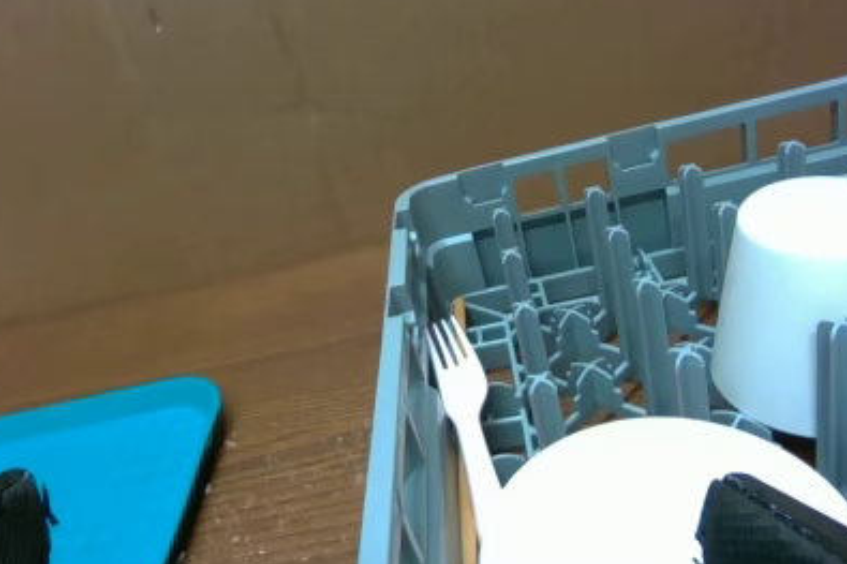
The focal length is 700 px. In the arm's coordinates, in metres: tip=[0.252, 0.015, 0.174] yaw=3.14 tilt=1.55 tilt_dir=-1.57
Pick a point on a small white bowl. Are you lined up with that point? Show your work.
Small white bowl: at (820, 258)
Spot straight below the gripper: below the picture
Gap right in the picture ≈ 0.154 m
Gap up in the picture ≈ 0.172 m
Picture right, in the arm's axes = (cos(yaw), sin(yaw)) = (cos(3.14), sin(3.14)) = (-1.000, 0.002)
Picture up, in the arm's axes = (-sin(yaw), cos(yaw)) = (-0.002, -1.000)
Move = gap right × picture right + gap up × picture up = 0.154 × (-1.000, 0.002) + 0.172 × (-0.002, -1.000) = (-0.154, -0.172) m
New position = tip + move = (0.252, 0.015) + (-0.154, -0.172) = (0.098, -0.157) m
Length of the move = √((-0.154)² + (-0.172)²) = 0.231 m
Lined up (within 0.02 m)? 0.231 ≥ 0.02, so no
